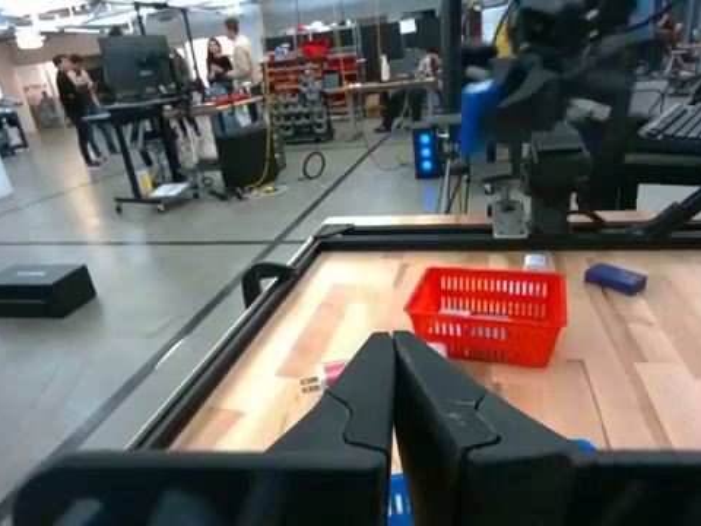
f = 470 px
Comparing how far the spot at pixel [262, 364] and the spot at pixel [454, 237] are from the camera, the farther is the spot at pixel [454, 237].
The range offset of the spot at pixel [178, 189] beyond the spot at pixel [316, 374] is 3769 mm.
The depth at the spot at pixel [548, 170] is 652 mm.
Between the spot at pixel [390, 311] and the spot at pixel [259, 92], the greater distance from the camera belongs to the spot at pixel [259, 92].
